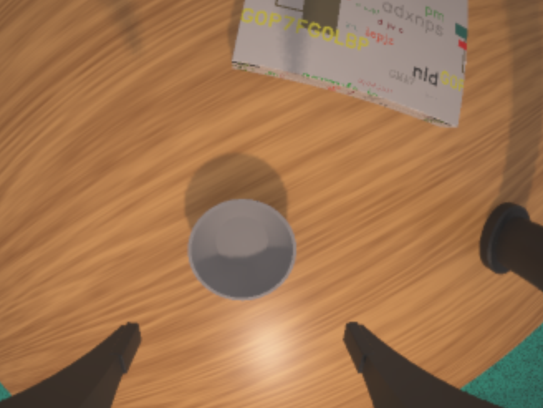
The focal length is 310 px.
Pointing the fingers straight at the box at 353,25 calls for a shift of 9 cm to the right and 19 cm up.
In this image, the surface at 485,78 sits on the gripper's right.
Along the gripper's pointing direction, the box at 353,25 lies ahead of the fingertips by 12 cm.
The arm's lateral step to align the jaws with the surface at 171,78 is 6 cm to the left.
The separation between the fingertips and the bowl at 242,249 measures 15 cm.
